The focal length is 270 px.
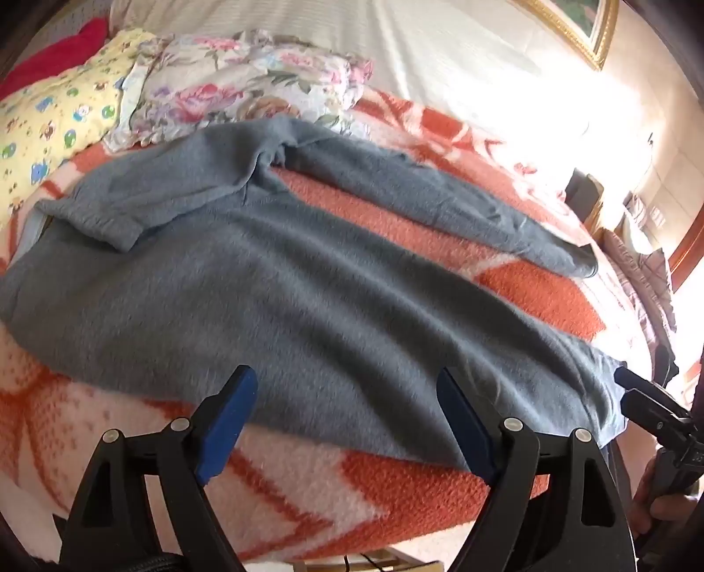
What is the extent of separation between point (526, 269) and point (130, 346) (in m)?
0.464

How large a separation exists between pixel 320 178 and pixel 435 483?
0.339 meters

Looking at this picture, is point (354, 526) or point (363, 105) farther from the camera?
point (363, 105)

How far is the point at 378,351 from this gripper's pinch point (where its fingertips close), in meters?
0.074

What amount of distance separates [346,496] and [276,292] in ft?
0.533

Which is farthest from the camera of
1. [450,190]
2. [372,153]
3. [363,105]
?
[363,105]

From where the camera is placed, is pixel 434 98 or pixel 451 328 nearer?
pixel 451 328

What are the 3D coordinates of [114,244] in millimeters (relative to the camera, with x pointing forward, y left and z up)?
(172, 205, 45)

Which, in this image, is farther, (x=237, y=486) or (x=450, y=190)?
(x=450, y=190)

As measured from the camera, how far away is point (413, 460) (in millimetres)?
173

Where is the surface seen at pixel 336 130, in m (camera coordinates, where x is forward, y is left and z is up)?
(0.409, 0.019, 0.286)

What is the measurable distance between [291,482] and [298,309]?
12.8cm

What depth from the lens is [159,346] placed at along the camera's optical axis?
0.156 meters

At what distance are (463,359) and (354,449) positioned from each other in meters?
0.111

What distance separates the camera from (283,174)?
0.308 m

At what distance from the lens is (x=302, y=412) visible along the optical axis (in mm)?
168

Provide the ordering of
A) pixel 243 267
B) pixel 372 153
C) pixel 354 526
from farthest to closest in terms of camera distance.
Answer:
pixel 372 153, pixel 243 267, pixel 354 526

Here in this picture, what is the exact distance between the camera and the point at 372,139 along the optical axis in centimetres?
43.5

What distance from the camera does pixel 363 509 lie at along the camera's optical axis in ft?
0.481

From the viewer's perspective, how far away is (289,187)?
0.300m

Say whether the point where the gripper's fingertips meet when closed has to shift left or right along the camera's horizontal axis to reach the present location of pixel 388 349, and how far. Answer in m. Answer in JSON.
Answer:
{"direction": "right", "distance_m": 0.032}

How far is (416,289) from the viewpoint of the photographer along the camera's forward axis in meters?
0.252

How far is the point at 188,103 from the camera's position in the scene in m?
0.288

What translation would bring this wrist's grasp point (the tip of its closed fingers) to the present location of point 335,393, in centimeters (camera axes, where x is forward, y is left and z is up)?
(5.1, 0.8, -3.3)

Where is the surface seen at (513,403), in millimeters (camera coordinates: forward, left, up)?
(187, -141, -91)

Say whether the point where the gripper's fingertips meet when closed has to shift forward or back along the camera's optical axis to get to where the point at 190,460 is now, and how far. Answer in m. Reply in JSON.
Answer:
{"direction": "back", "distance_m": 0.072}

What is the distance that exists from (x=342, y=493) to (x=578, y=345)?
0.319 m
